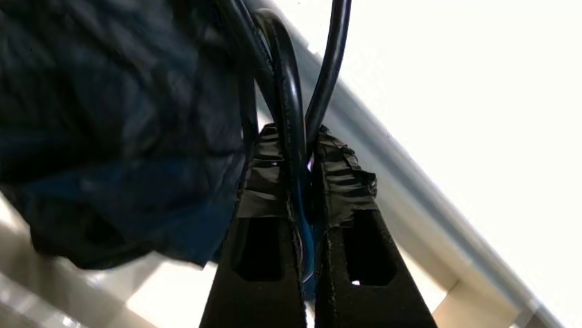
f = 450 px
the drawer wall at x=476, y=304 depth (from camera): 38.4 centimetres.
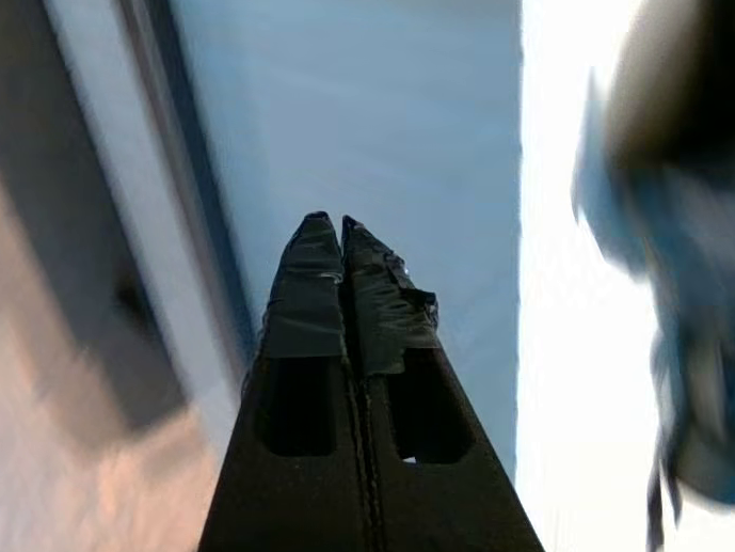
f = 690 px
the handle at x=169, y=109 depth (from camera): 26.3 centimetres.
